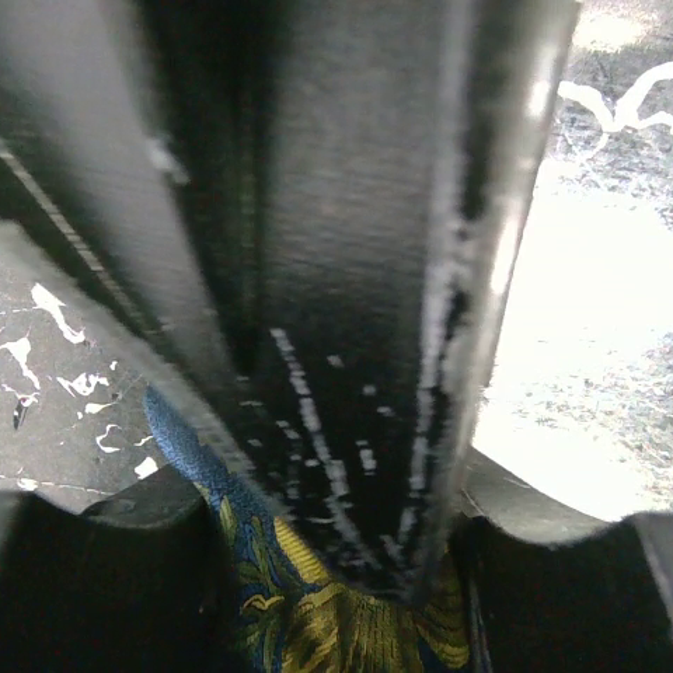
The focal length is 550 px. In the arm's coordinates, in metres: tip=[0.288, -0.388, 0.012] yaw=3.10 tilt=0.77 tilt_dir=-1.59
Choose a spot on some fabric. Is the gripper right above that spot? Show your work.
Fabric: pixel (303, 620)
Where the gripper would land: (350, 409)
Error right in the picture: about -0.005 m
Error up in the picture: about -0.022 m
Picture right, in the arm's axes = (cos(yaw), sin(yaw)) = (cos(3.10), sin(3.10)) = (-0.999, 0.042)
Picture up, in the arm's axes = (-sin(yaw), cos(yaw)) = (-0.042, -0.999)
Move = error right * picture right + error up * picture up = -0.005 * (-0.999, 0.042) + (-0.022) * (-0.042, -0.999) = (0.006, 0.022) m
New position = tip + move = (0.288, -0.388) + (0.006, 0.022) = (0.294, -0.366) m
Distance to move = sqrt(0.006^2 + 0.022^2) = 0.023 m
Lined up (within 0.02 m)? 0.023 >= 0.02, so no
